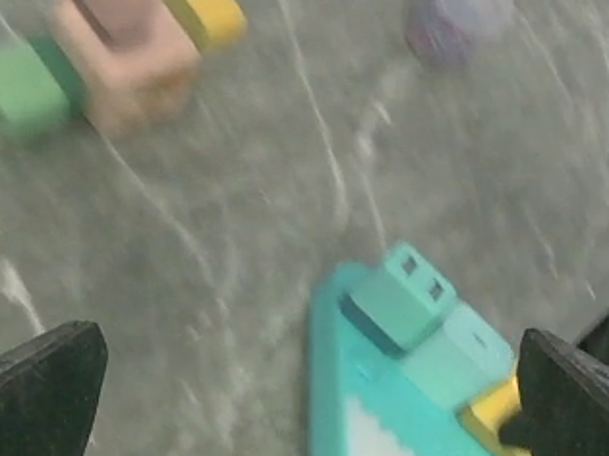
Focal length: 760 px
### If this photo were rotated 360 degrees, which side would the plug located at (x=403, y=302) be on, right or left?
Right

### If the plug were pushed a little toward the left edge of the frame, would it get farther from the centre?
No

